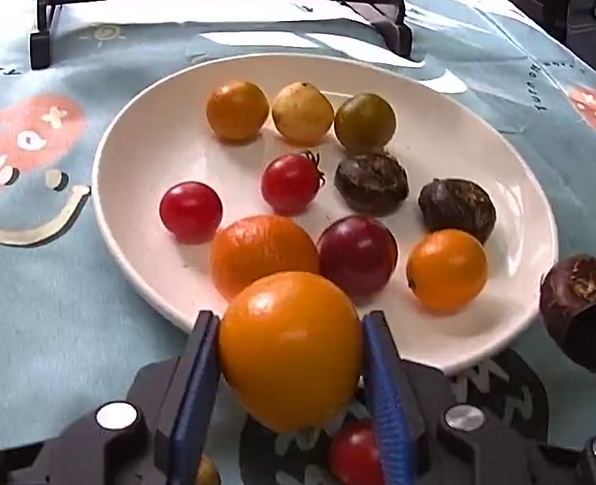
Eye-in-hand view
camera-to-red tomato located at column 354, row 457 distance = 0.17 meters
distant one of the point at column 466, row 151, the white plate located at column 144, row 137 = The point at column 466, row 151
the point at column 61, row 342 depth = 0.19 meters
